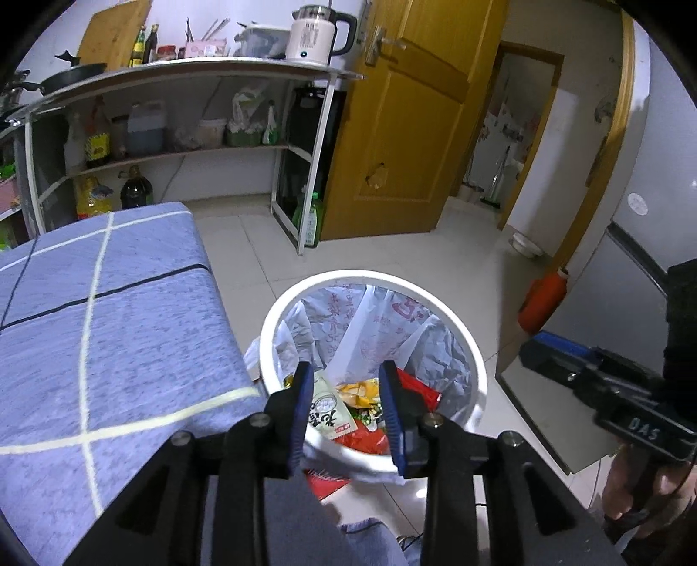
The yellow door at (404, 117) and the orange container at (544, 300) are 96.8 cm apart.
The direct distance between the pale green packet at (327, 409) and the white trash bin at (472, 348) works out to 18.2 cm.
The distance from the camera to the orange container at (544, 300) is 88.8 cm.
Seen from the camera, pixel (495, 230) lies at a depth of 208.6 cm.
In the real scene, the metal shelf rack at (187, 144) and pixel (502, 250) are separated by 202.1 cm, point to point.
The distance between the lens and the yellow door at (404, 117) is 93.0 cm.
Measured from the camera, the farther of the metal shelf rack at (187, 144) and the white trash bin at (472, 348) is the metal shelf rack.
